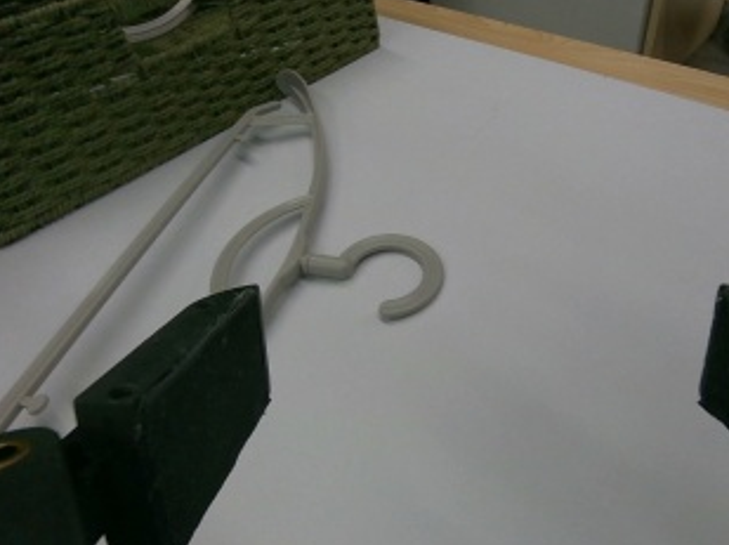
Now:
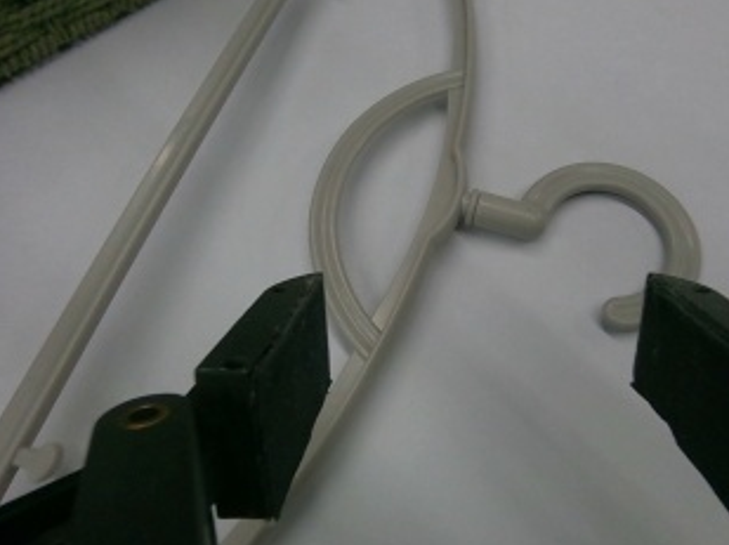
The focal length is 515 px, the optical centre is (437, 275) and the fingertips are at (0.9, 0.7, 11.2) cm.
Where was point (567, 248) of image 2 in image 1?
[366, 281]
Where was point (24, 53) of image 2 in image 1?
[54, 210]
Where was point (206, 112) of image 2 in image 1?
[155, 227]
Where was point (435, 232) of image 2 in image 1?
[280, 276]
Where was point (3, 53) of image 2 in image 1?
[41, 210]
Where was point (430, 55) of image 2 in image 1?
[300, 189]
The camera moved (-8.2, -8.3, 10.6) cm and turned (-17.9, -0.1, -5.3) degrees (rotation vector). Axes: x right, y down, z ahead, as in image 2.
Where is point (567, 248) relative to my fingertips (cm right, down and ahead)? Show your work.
Same point in image 1: (366, 281)
Lens distortion: small
With the camera's turn undone = (366, 281) rotated by (17.9, 0.1, 5.3) degrees = (371, 108)
Disparity in x = 371 − 567 = -196 px
Pixels from centre = 371 − 437 = -66 px
Depth = (focal length × move right − pixels from centre × move ahead) / disparity = (515 × (-8.2) − (-66) × 10.6) / (-196) = (-4223 − (-699.6)) / (-196) = -3523.4 / (-196) = 18.0 cm
Right of the camera = (x − centre x) × depth / focal length = (567 − 437) × 18.0 / 515 = 4.5 cm
Down from the camera = (y − centre y) × depth / focal length = (248 − 275) × 18.0 / 515 = -0.9 cm
From the fingertips = (right, down, depth) − fingertips = (4.5, -0.9, 18.0) − (0.9, 0.7, 11.2) = (3.6, -1.6, 6.8) cm
Between the fingers? no
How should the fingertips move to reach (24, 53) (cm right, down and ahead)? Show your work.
Same point in image 1: (54, 210)
Lens distortion: small
With the camera's turn undone = (54, 210) rotated by (17.9, 0.1, 5.3) degrees = (31, -7)
Disparity in y = -7 − 53 = -60 px
Pixels from centre = -7 − 275 = -282 px
Depth = (focal length × move down − pixels from centre × move ahead) / disparity = (515 × (-8.3) − (-282) × 10.6) / (-60) = (-4274.5 − (-2989.2)) / (-60) = -1285.3 / (-60) = 21.4 cm
Right of the camera ≈ -17.4 cm
Down from the camera ≈ -9.3 cm
From the fingertips = (right, down, depth) − fingertips = (-17.4, -9.3, 21.4) − (0.9, 0.7, 11.2) = (-18.3, -10.0, 10.2) cm
Between the fingers? no
